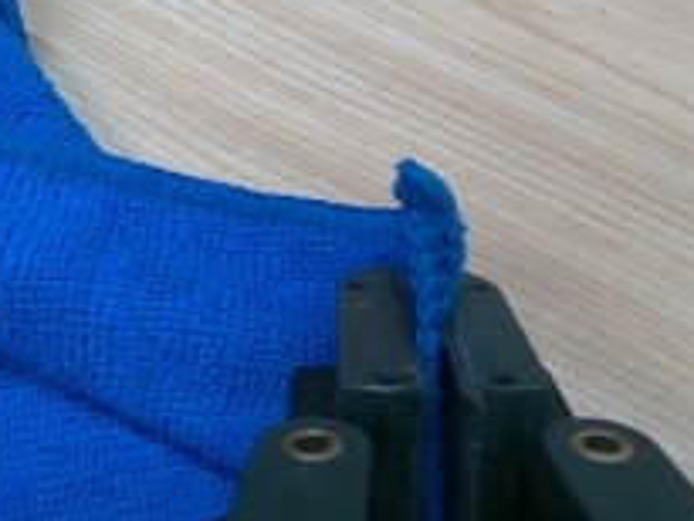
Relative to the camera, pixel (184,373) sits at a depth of 9.9 cm.
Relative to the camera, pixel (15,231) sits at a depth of 10.3 cm.
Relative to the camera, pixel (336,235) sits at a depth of 11.4 cm.
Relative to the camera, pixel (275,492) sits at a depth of 6.2 cm.
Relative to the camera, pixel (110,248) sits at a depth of 10.7 cm.
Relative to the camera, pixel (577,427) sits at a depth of 7.1 cm.
